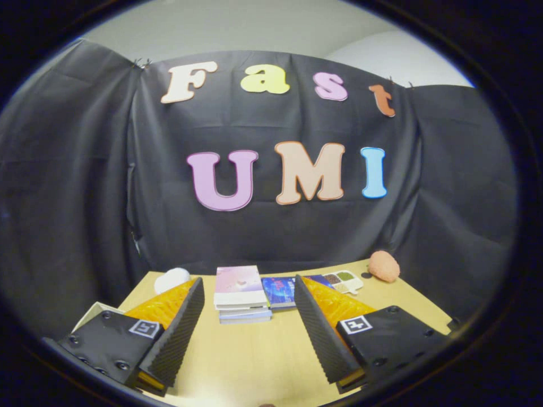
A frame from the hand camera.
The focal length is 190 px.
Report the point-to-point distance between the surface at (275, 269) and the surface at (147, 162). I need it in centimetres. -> about 93.5 cm
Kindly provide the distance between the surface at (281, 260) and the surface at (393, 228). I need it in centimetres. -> about 74.7 cm
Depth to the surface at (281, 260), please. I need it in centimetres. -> about 95.0 cm
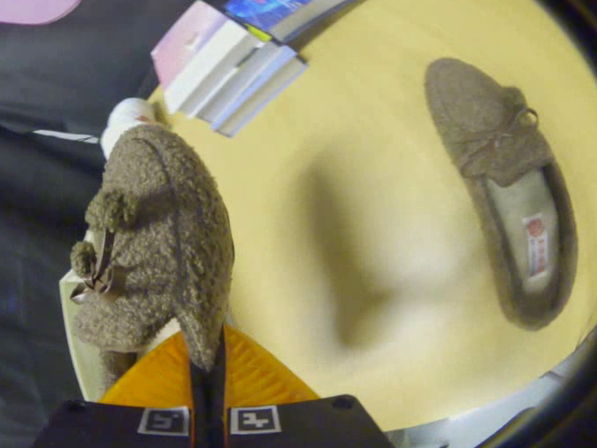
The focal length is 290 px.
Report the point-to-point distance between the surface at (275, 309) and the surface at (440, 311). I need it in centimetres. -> about 16.1 cm
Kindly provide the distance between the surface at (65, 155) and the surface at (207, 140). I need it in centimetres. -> about 64.8 cm
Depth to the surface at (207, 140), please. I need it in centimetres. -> about 40.3 cm
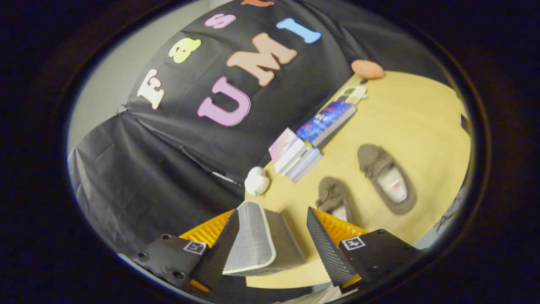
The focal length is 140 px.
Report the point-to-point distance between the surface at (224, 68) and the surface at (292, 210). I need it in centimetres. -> about 94.8 cm
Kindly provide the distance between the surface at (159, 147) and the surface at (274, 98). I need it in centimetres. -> about 92.1 cm
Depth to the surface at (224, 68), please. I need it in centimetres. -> about 65.5 cm
